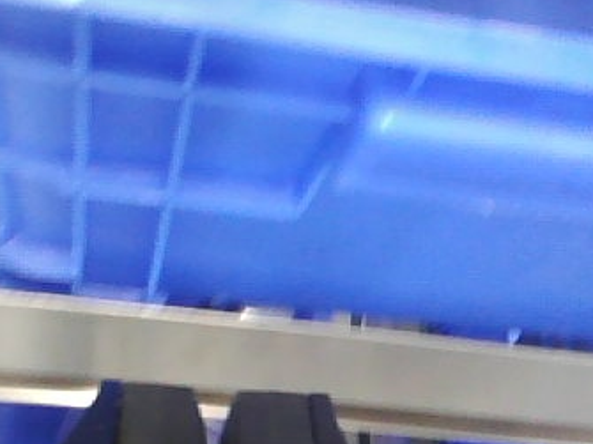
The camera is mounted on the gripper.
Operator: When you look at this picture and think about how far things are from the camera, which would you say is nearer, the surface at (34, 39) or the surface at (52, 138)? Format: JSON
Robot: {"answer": "surface at (34, 39)"}
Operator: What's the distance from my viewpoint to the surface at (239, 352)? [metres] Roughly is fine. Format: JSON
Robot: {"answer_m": 0.32}
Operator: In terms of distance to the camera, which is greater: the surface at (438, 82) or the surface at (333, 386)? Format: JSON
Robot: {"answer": "surface at (333, 386)"}
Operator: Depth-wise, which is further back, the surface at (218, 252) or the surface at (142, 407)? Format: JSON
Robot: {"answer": "surface at (218, 252)"}
